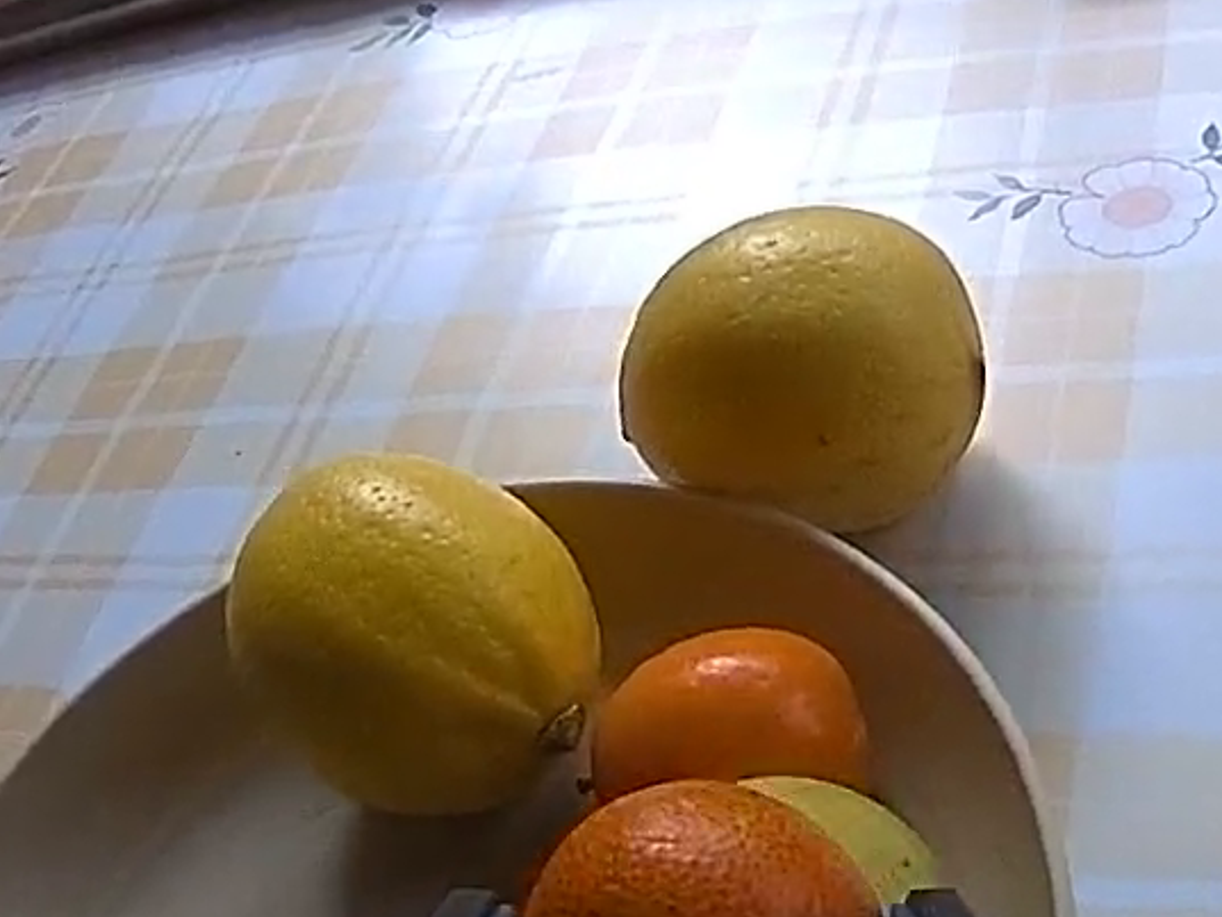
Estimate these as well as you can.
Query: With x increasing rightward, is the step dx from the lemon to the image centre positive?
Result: yes
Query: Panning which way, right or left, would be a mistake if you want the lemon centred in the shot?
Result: right
